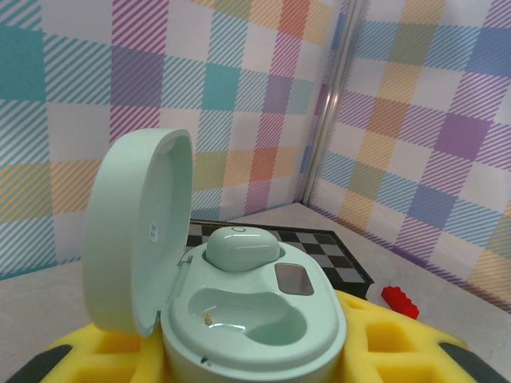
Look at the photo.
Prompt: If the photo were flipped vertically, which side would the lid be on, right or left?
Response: Left.

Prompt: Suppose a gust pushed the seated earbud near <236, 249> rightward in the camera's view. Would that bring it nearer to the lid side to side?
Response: No.

